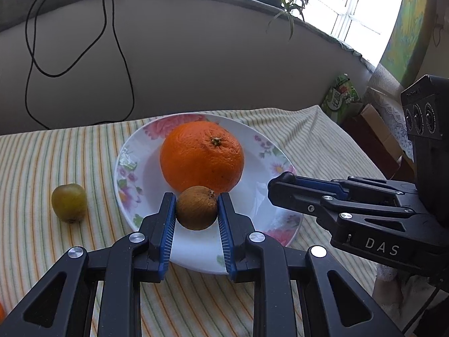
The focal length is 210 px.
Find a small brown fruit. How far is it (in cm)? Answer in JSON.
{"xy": [196, 210], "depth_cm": 10.5}
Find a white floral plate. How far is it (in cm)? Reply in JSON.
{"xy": [140, 185], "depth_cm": 16.7}
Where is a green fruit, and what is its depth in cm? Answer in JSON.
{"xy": [68, 198], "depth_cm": 13.4}
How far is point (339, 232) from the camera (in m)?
0.081
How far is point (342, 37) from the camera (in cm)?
141.9
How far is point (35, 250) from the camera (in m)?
0.113
